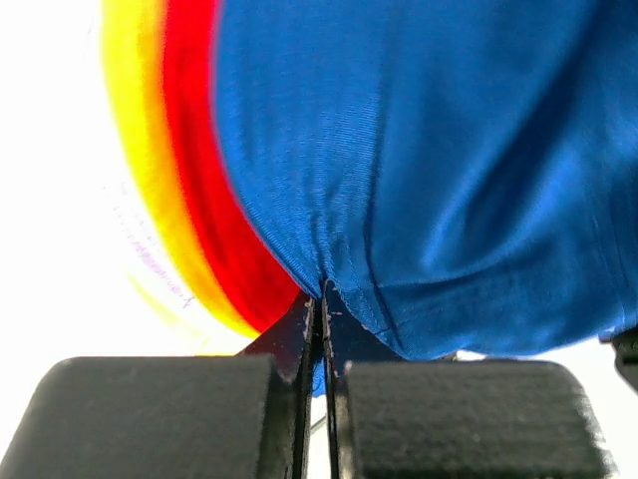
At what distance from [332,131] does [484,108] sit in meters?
0.061

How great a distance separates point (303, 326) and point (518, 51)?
0.132 metres

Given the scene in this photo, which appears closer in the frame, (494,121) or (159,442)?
(159,442)

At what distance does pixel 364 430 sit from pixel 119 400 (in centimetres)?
2.1

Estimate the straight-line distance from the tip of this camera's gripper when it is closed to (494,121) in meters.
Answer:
0.096

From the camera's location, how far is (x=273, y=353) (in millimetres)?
81

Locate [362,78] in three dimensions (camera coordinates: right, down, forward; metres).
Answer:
(0.015, -0.058, 0.137)

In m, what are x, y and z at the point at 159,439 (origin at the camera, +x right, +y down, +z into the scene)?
(-0.013, 0.015, 0.031)

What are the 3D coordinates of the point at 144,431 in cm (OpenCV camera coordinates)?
(-1.4, 1.5, 3.1)

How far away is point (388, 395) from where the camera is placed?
0.033 m

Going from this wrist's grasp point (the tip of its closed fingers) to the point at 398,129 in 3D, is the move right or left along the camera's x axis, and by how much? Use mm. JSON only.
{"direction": "right", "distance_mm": 31}

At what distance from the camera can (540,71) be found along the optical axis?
0.492 ft

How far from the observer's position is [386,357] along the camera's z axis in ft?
0.262

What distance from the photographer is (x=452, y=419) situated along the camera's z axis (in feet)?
0.103

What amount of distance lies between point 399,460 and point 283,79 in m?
0.129

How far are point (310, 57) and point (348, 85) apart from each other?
16 millimetres

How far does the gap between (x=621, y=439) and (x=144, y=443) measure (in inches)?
22.46

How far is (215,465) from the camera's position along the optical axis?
0.029m

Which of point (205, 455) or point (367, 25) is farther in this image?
point (367, 25)

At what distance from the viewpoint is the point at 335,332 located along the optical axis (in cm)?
9.4

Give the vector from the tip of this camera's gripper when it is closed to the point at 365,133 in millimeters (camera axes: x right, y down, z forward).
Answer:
(19, -58, -6)

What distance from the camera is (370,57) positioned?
0.136 meters

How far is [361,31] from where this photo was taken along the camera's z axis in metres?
0.133
